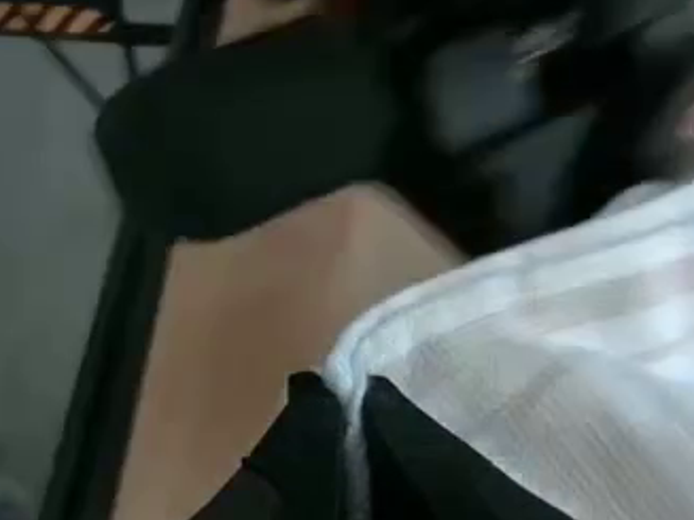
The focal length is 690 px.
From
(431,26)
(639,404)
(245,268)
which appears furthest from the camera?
(245,268)

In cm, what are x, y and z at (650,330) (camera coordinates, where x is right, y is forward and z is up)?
(8.0, 18.7, -1.9)

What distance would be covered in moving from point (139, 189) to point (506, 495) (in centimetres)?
7.1

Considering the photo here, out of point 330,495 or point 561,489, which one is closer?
point 330,495

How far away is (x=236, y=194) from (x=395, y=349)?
0.151ft

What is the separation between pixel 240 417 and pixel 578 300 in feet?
0.341

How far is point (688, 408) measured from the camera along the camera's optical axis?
18.5cm

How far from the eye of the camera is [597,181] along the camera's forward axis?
0.174 metres

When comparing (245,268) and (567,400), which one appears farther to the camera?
(245,268)

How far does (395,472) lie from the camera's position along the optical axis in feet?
0.243

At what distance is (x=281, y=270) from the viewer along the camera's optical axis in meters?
0.241

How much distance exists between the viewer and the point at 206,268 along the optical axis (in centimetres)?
23.9

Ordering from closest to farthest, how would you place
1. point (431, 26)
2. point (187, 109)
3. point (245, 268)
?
point (187, 109), point (431, 26), point (245, 268)

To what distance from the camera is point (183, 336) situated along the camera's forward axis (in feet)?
0.732

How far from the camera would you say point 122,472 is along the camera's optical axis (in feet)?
0.641

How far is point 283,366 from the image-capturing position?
22.0cm

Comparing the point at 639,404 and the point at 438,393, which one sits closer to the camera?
the point at 438,393

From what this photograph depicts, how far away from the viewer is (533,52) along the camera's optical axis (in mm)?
145

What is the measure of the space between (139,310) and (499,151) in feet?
0.451

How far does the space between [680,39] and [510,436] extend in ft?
0.309

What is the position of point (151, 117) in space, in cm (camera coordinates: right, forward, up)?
(-2.9, 10.2, 2.1)

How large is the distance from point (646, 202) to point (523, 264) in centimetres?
4.4

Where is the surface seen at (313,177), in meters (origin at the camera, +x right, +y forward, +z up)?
(-0.006, 0.113, 0.013)
